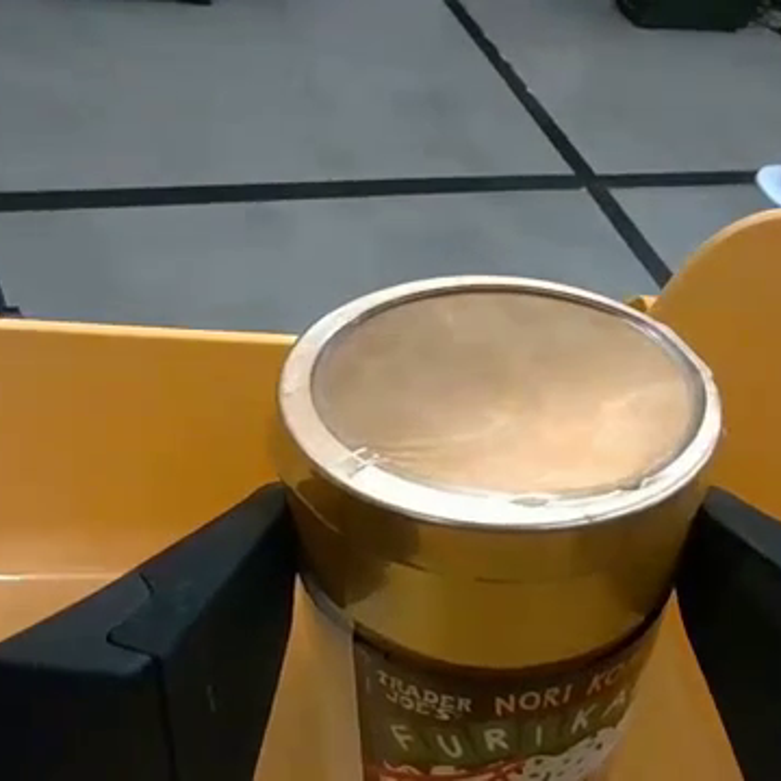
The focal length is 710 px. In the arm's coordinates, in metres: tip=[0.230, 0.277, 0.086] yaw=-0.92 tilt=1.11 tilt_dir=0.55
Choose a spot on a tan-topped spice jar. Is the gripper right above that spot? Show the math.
Tan-topped spice jar: pixel (489, 510)
Spot straight below the gripper: (488, 519)
Error right in the picture ≈ -0.008 m
Error up in the picture ≈ -0.017 m
Picture right, in the arm's axes = (cos(yaw), sin(yaw)) = (cos(-0.92), sin(-0.92)) = (0.606, -0.796)
Picture up, in the arm's axes = (-sin(yaw), cos(yaw)) = (0.796, 0.606)
Move = error right × picture right + error up × picture up = -0.008 × (0.606, -0.796) + (-0.017) × (0.796, 0.606) = (-0.018, -0.004) m
New position = tip + move = (0.230, 0.277) + (-0.018, -0.004) = (0.212, 0.273) m
Distance to move = √((-0.018)² + (-0.004)²) = 0.018 m
Lined up (within 0.02 m)? 0.018 < 0.02, so yes
